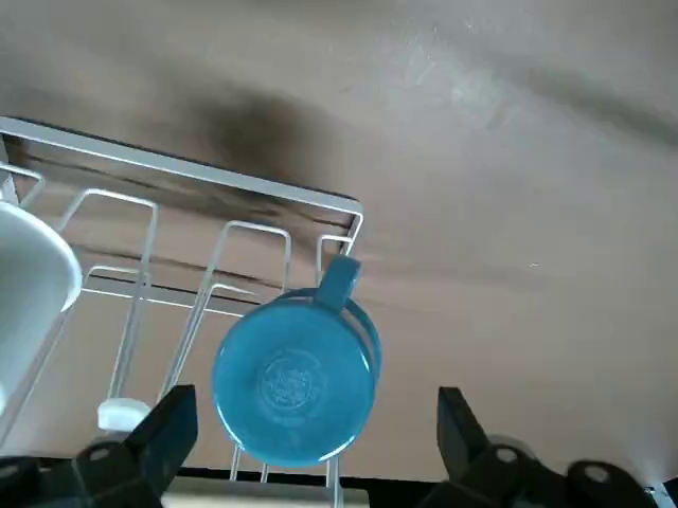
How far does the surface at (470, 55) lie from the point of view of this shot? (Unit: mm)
222
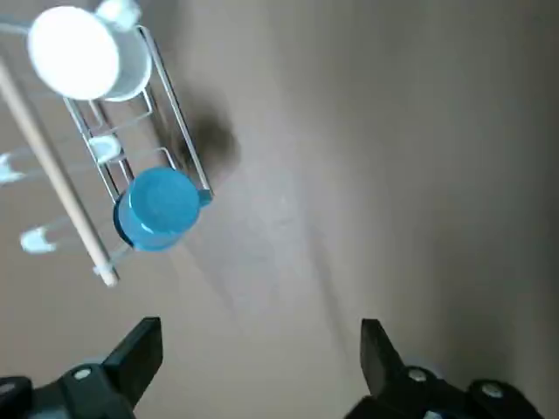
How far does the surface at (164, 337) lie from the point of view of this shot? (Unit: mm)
550
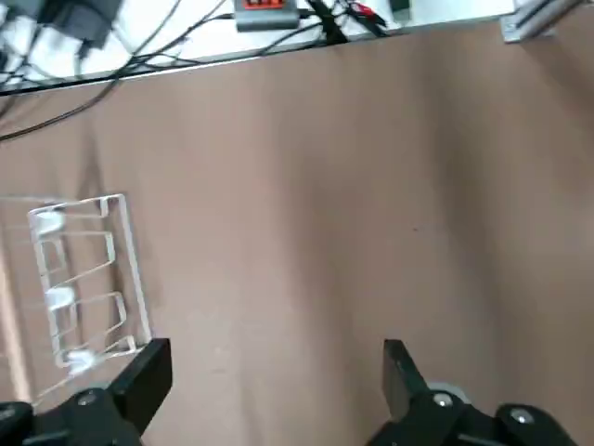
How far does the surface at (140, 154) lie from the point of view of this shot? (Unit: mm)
522
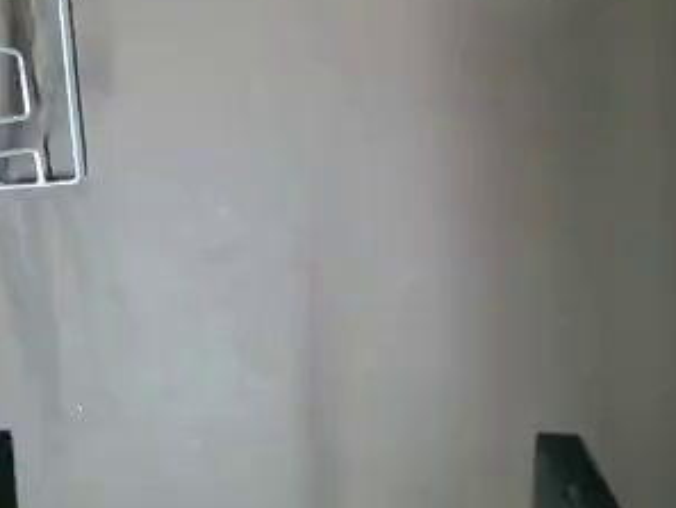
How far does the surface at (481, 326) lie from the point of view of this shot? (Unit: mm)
607
